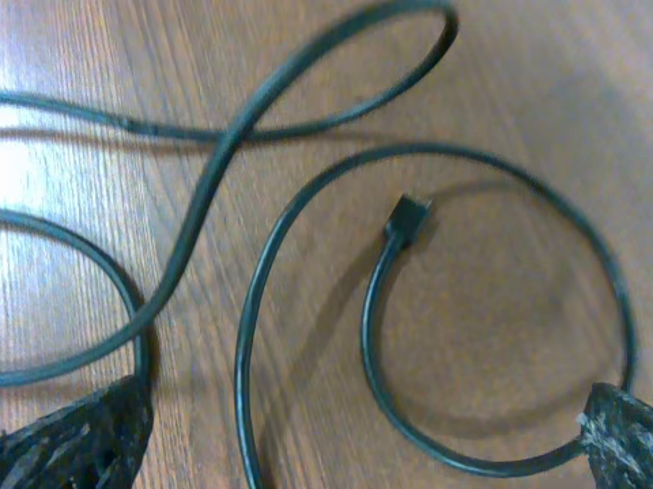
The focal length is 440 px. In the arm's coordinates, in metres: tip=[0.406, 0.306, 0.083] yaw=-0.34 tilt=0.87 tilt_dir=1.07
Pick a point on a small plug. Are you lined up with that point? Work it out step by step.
Small plug: pixel (408, 215)
Going straight down, the gripper lands at: (328, 421)
Error right in the picture ≈ 0.033 m
Error up in the picture ≈ 0.091 m
Picture right, in the arm's axes = (cos(yaw), sin(yaw)) = (cos(-0.34), sin(-0.34)) = (0.943, -0.333)
Picture up, in the arm's axes = (-sin(yaw), cos(yaw)) = (0.333, 0.943)
Move = error right * picture right + error up * picture up = 0.033 * (0.943, -0.333) + 0.091 * (0.333, 0.943) = (0.061, 0.075) m
Target = tip + move = (0.406, 0.306) + (0.061, 0.075) = (0.467, 0.381) m
Length of the move = sqrt(0.061^2 + 0.075^2) = 0.097 m
Lined up (within 0.02 m)? 0.097 >= 0.02, so no
